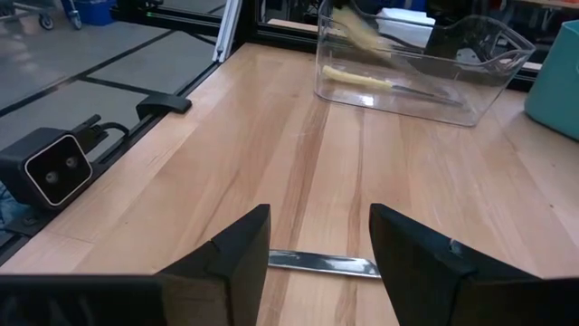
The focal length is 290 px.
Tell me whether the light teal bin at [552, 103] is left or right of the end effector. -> right
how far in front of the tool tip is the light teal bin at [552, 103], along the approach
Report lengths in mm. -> 293
